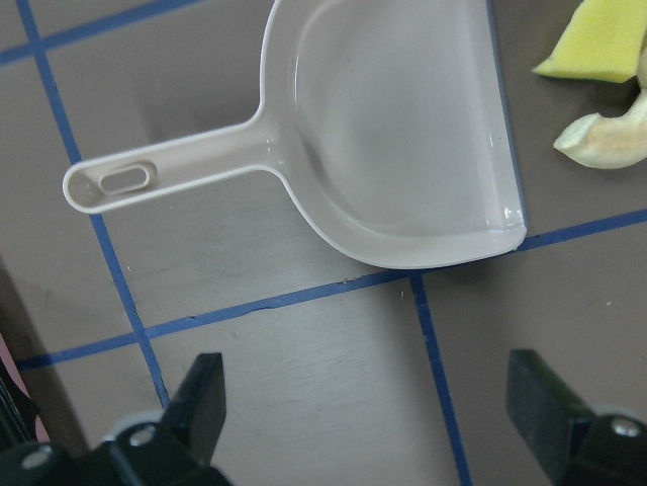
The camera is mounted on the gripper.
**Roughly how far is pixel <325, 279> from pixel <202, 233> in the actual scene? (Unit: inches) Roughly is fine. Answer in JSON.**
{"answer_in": 4}

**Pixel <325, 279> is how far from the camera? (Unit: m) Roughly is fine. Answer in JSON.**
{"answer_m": 0.38}

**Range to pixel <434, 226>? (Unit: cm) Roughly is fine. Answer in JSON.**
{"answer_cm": 36}

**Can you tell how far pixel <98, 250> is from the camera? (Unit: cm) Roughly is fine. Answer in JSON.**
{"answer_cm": 39}

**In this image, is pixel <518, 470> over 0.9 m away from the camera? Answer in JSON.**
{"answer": false}

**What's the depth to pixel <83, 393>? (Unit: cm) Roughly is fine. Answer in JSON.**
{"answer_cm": 42}

